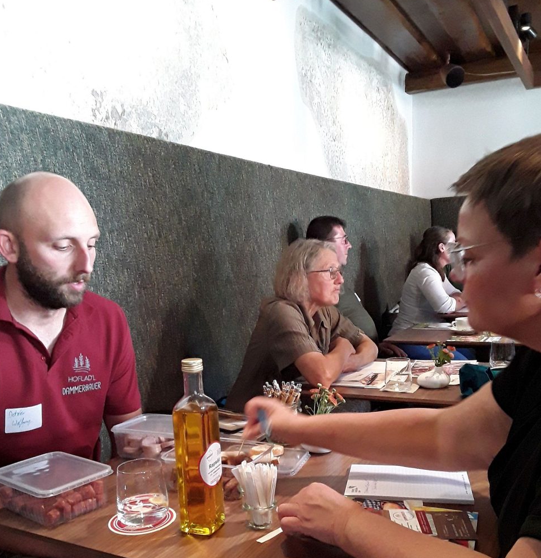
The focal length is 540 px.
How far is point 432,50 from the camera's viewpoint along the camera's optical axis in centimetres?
582

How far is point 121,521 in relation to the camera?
105cm

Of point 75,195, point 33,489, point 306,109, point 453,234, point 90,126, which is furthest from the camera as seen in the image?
point 453,234

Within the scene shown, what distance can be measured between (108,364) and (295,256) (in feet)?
4.00

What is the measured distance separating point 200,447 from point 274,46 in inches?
120

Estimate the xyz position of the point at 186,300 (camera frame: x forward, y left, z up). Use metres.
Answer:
(2.45, 0.38, -0.10)

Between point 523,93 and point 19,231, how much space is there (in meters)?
6.36

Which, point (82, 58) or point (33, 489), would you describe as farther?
point (82, 58)

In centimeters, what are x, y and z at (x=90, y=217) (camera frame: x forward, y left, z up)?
(155, 52, 18)

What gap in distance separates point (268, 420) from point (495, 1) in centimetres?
372

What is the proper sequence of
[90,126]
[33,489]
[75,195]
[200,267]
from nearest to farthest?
1. [33,489]
2. [75,195]
3. [90,126]
4. [200,267]

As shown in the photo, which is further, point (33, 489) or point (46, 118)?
point (46, 118)

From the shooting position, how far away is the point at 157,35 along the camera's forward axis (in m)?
2.41

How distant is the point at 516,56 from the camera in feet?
15.7

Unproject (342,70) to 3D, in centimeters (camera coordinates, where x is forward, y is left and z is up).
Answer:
(454, -61, 176)

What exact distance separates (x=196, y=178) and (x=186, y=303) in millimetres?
582

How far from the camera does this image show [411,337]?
342 cm

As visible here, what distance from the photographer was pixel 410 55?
5.86 meters

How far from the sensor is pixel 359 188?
4.57m

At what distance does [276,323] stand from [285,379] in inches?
10.0

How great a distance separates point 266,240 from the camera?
312cm

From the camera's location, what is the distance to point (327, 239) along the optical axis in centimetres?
341

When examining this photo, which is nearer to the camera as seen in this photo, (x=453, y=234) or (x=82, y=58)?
(x=82, y=58)
